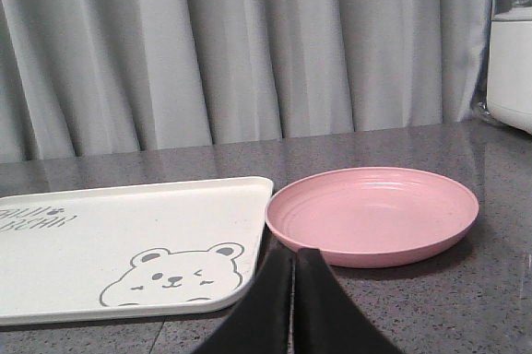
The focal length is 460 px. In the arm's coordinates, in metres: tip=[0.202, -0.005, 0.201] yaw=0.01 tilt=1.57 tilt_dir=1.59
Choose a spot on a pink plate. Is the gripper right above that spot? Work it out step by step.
Pink plate: pixel (373, 215)
Going straight down, the gripper lands: below the image
Offset right in the image ≈ 0.066 m
Offset up in the image ≈ 0.307 m
Image right, in the arm's axes = (cos(yaw), sin(yaw)) = (cos(0.01), sin(0.01)) = (1.000, 0.010)
Image up, in the arm's axes = (-sin(yaw), cos(yaw)) = (-0.010, 1.000)
Move = offset right × image right + offset up × image up = 0.066 × (1.000, 0.010) + 0.307 × (-0.010, 1.000) = (0.063, 0.308) m
Target = tip + move = (0.202, -0.005) + (0.063, 0.308) = (0.265, 0.303) m
Length of the move = √(0.063² + 0.308²) = 0.314 m
Lined up (within 0.02 m)? 0.314 ≥ 0.02, so no
